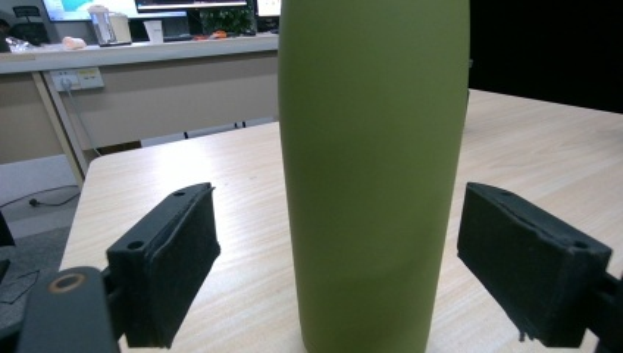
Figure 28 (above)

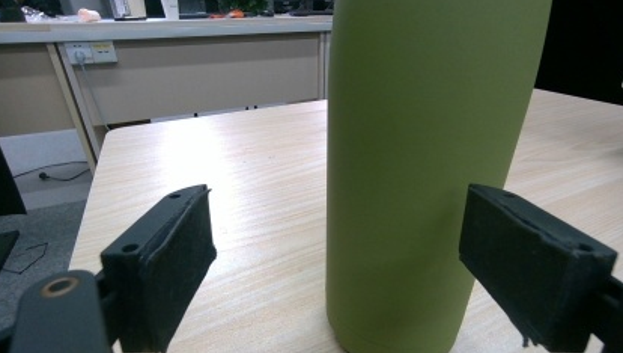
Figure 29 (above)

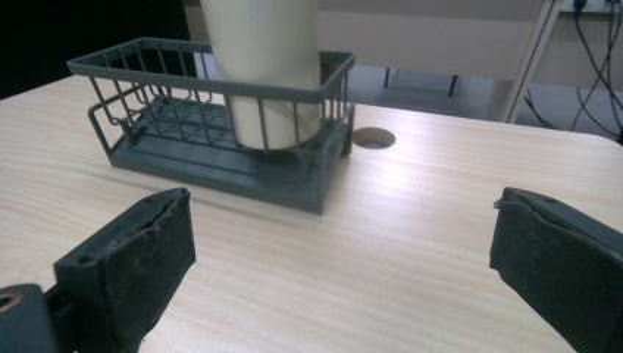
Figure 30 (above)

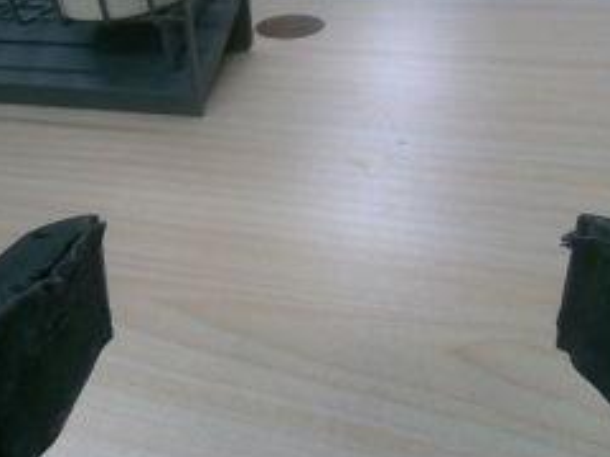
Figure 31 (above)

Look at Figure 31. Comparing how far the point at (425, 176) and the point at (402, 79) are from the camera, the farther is the point at (402, 79).
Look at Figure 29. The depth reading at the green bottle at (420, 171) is 4.2 in.
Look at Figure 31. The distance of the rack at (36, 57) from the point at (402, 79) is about 8.5 in.
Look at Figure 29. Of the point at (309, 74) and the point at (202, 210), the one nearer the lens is the point at (202, 210).
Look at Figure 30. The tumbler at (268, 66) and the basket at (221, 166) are 4.5 in apart.
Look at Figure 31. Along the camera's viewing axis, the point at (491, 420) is 6.1 in out.
